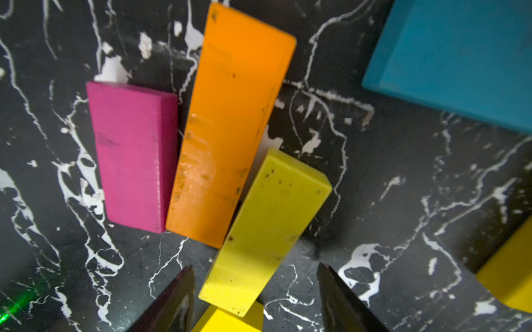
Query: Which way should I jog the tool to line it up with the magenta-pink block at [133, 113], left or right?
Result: Left
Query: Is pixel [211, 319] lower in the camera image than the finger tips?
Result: Yes
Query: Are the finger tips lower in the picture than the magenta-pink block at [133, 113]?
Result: Yes
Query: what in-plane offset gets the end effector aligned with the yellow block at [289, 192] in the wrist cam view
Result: Right by 1.2 cm; up by 4.6 cm
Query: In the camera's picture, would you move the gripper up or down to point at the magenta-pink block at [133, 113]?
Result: Up
